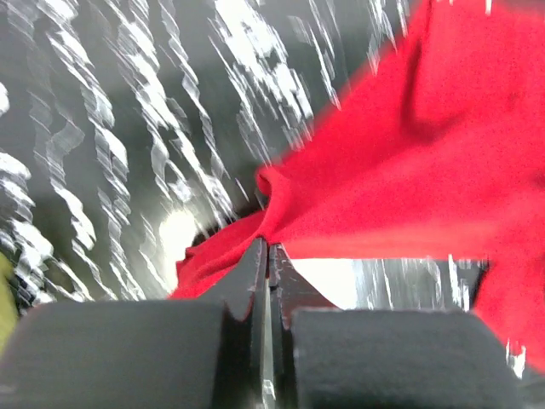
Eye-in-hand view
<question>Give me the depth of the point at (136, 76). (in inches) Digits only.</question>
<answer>12.6</answer>
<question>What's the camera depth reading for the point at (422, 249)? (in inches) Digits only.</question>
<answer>13.9</answer>
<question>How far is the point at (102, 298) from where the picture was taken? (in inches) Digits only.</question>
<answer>13.6</answer>
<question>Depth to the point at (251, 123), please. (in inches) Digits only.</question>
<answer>13.1</answer>
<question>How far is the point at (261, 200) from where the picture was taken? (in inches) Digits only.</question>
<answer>13.5</answer>
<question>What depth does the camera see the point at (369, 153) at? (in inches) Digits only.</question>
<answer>13.4</answer>
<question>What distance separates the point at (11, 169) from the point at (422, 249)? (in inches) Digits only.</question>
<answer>16.8</answer>
